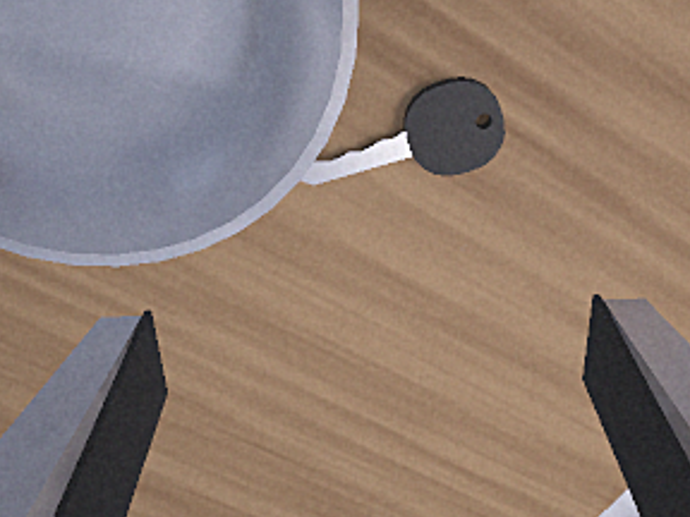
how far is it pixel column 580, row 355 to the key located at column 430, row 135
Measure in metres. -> 0.087 metres or so.
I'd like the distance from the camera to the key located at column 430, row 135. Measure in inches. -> 6.8 inches.
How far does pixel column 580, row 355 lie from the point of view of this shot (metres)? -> Estimated at 0.213 metres.
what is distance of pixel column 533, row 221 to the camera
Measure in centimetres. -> Pixel column 533, row 221 sits about 19.0 centimetres away.
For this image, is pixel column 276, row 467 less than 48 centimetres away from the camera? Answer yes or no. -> Yes.
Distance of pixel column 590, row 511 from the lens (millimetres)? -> The depth is 247 millimetres.
